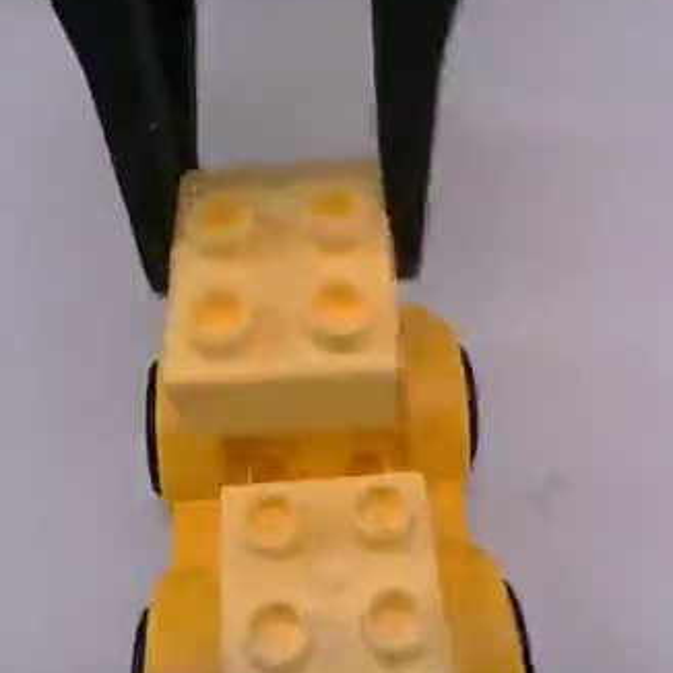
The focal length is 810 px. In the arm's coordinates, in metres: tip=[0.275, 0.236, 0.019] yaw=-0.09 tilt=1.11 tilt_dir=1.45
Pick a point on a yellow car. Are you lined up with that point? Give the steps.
Yellow car: at (182, 671)
Where the gripper would land if lowered vertically: (359, 658)
Gap right in the picture ≈ -0.025 m
Gap up in the picture ≈ -0.001 m
Picture right, in the arm's axes = (cos(yaw), sin(yaw)) = (cos(-0.09), sin(-0.09)) = (0.996, -0.090)
Picture up, in the arm's axes = (-sin(yaw), cos(yaw)) = (0.090, 0.996)
Move = gap right × picture right + gap up × picture up = -0.025 × (0.996, -0.090) + (-0.001) × (0.090, 0.996) = (-0.025, 0.001) m
Goal = tip + move = (0.275, 0.236) + (-0.025, 0.001) = (0.250, 0.237) m
Length of the move = √((-0.025)² + 0.001²) = 0.025 m
Lined up (within 0.02 m)? 0.025 ≥ 0.02, so no
